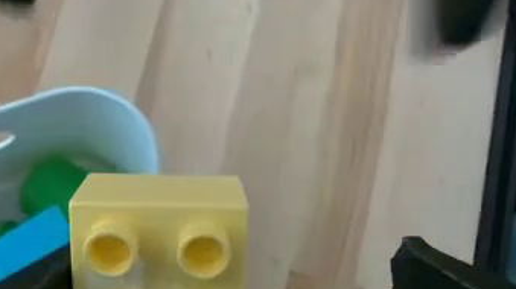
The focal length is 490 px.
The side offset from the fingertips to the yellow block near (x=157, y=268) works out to 0.6 inches left.
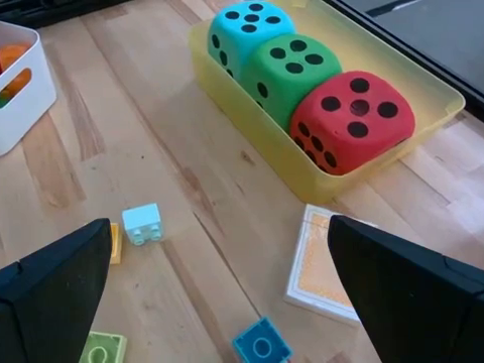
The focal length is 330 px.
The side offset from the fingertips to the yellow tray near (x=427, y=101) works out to 9.6 inches right.
